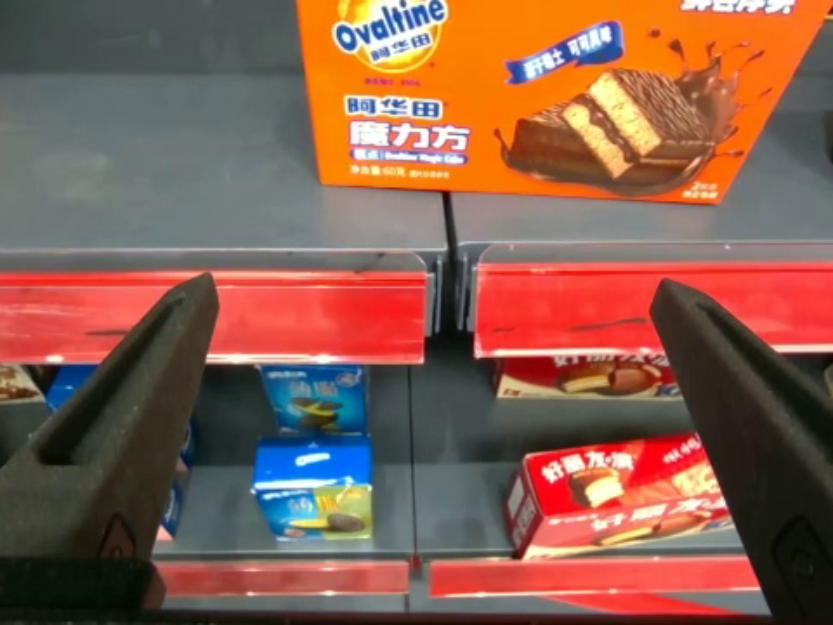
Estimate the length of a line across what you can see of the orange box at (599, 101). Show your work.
Physical span ≈ 17.0 cm
Edge pixels: (311, 101), (776, 101)
Span in pixels = 776 - 311 = 465 px
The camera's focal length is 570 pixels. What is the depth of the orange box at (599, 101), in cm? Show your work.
Depth = focal length * physical span / span in pixels = 570 * 17.0 / 465 = 20.8 cm
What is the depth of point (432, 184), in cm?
24.3
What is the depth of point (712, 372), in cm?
10.2
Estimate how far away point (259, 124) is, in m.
0.280
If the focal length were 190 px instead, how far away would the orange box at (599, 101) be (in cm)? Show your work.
Depth = focal length * physical span / span in pixels = 190 * 17.0 / 465 = 6.9 cm
